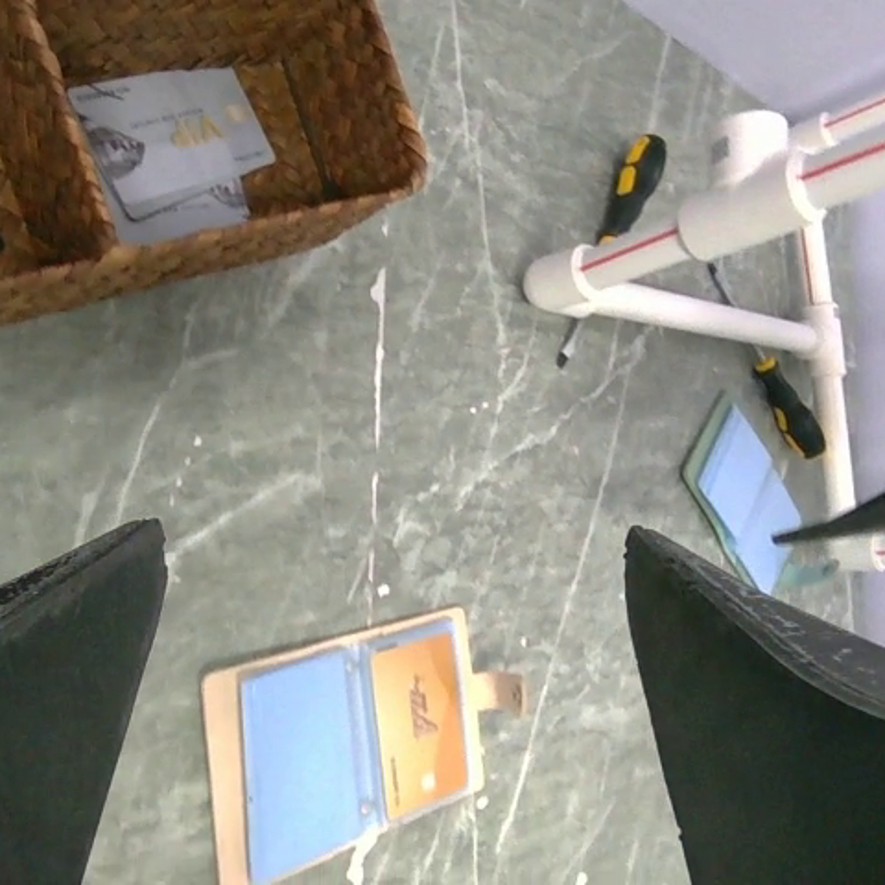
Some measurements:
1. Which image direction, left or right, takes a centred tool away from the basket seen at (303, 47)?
right
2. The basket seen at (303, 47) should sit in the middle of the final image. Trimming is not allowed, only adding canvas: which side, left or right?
left
